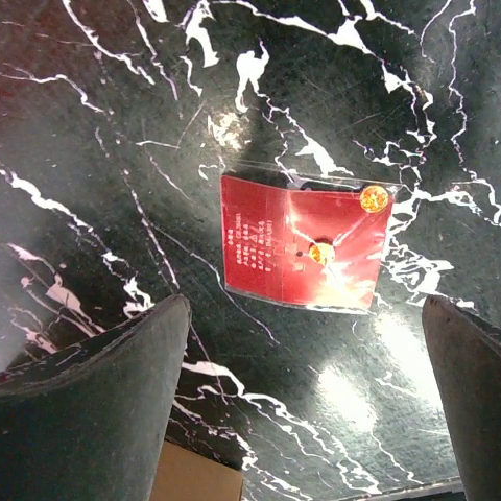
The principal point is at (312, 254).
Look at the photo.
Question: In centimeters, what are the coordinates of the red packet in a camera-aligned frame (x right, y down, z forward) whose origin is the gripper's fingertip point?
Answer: (-0.1, -2.7, 2.2)

